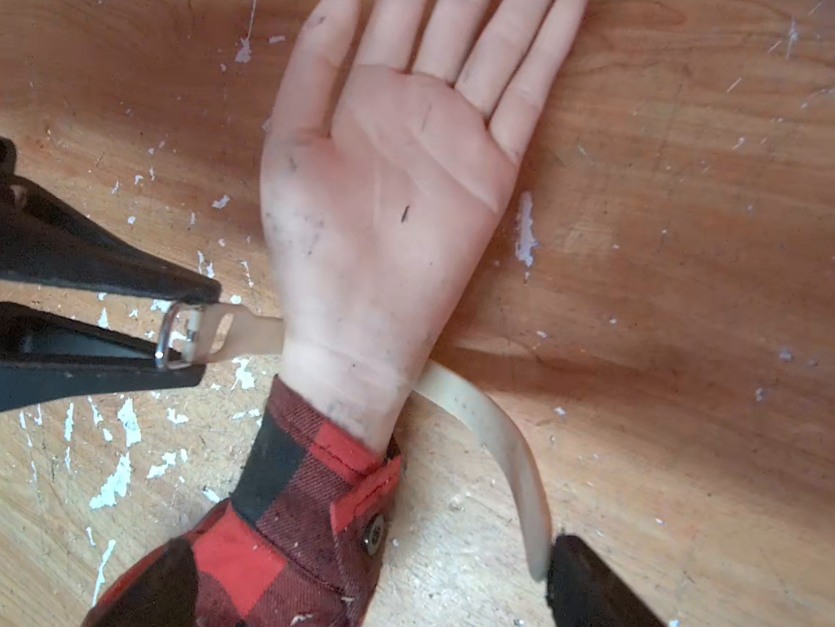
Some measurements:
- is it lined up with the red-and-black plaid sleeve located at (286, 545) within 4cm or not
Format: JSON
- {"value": false}
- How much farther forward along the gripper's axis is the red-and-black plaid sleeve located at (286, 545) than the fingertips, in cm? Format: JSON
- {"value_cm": 3.9}
